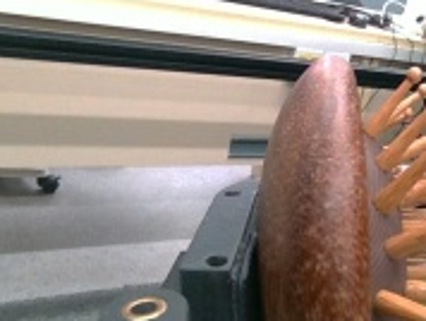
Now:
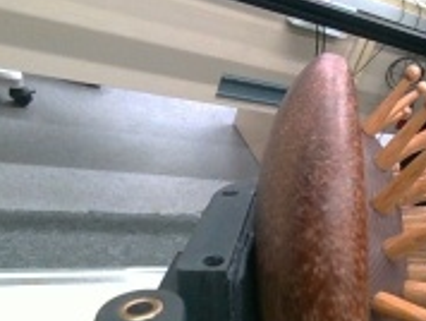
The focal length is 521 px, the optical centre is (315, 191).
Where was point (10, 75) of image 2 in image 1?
[36, 168]
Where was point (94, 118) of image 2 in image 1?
[118, 192]
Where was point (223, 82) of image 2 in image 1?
[233, 144]
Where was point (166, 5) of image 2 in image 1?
[169, 84]
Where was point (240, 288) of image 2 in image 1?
on the gripper
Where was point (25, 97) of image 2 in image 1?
[52, 183]
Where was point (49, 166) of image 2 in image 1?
[81, 247]
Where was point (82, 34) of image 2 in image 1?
[96, 123]
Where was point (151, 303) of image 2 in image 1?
on the gripper
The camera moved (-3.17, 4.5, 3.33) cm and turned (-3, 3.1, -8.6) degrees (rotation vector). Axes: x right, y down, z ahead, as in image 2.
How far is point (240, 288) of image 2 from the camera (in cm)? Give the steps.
Same point in image 1: it moves with the camera, so can't triangulate
Depth by eye ≈ 8.1 cm
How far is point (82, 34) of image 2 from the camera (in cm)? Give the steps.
Same point in image 1: (96, 123)
Lens distortion: small
With the camera's turn undone = (96, 123) rotated by (3, -3.1, 8.6) degrees = (75, 58)
Parallax in y = 58 - 34 = 24 px
Pixels from centre = 58 - 191 = -133 px
Depth = (focal length · move down - pixels from centre · move ahead) / parallax = (521 · 4.5 - (-133) · 3.33) / 24 = (2344.5 - (-442.89)) / 24 = 2787.39 / 24 = 116.1 cm
